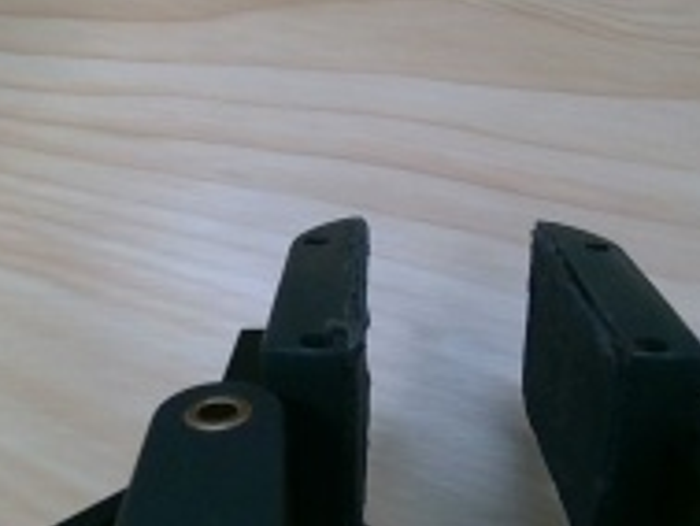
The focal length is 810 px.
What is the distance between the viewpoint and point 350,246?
0.094 meters

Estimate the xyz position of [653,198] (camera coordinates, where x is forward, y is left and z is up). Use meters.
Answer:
(0.133, -0.051, 0.011)

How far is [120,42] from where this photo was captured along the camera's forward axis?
0.167 meters

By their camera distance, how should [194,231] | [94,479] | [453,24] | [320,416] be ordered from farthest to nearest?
[453,24]
[194,231]
[94,479]
[320,416]

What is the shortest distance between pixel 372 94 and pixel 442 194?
27mm

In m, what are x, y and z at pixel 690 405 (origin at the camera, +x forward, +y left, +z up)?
(0.070, -0.030, -0.013)

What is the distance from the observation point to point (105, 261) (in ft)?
0.452

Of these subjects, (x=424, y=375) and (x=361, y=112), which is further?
(x=361, y=112)

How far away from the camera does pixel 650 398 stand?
7.0 cm

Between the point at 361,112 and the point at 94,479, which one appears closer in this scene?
the point at 94,479

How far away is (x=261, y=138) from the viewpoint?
149mm

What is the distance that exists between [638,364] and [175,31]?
0.128 meters

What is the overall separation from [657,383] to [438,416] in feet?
0.166

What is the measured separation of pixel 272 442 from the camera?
6.7 cm

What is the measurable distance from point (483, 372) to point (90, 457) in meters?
0.059

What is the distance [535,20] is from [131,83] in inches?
3.18

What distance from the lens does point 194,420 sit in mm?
70

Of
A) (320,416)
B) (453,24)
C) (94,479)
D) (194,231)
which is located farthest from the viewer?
(453,24)

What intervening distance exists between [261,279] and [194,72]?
51mm

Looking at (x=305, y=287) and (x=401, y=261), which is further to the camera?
(x=401, y=261)

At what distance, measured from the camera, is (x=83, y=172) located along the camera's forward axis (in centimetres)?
14.9

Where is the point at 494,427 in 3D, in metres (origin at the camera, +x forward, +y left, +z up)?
(0.115, -0.021, -0.024)

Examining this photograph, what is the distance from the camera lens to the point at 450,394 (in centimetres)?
11.9
